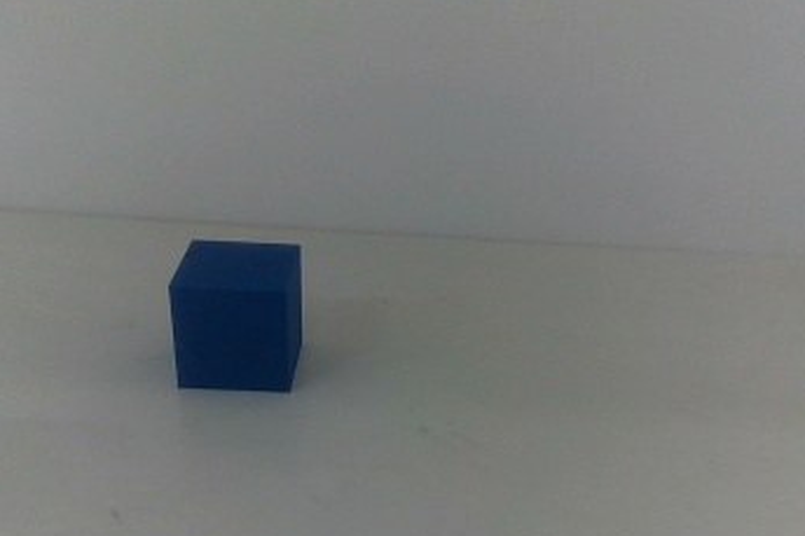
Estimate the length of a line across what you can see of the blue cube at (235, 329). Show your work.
Actual span ~ 6.8 cm
Opposite edges: (235, 242), (235, 389)
Span in the image = 389 - 242 = 147 px
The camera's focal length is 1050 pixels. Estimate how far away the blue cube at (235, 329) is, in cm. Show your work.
Depth = focal length * actual span / span in the image = 1050 * 6.8 / 147 = 48.6 cm
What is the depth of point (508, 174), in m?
0.628
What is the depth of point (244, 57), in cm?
60.7
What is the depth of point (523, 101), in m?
0.608
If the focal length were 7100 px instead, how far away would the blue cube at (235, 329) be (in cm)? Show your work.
Depth = focal length * actual span / span in the image = 7100 * 6.8 / 147 = 328.4 cm
